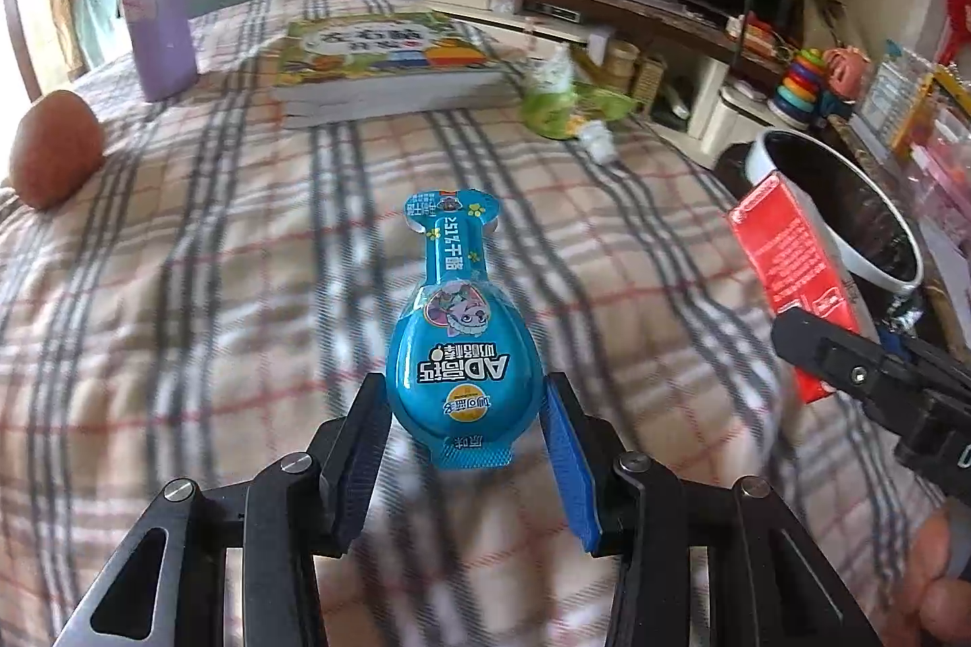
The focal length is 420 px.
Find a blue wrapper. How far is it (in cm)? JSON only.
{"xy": [462, 369], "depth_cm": 10.3}
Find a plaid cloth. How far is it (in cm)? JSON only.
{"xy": [211, 298], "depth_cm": 15.6}
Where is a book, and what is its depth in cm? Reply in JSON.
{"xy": [357, 67], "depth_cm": 25.0}
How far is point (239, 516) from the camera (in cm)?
6.2
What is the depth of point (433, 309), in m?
0.114
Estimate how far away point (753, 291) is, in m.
0.187
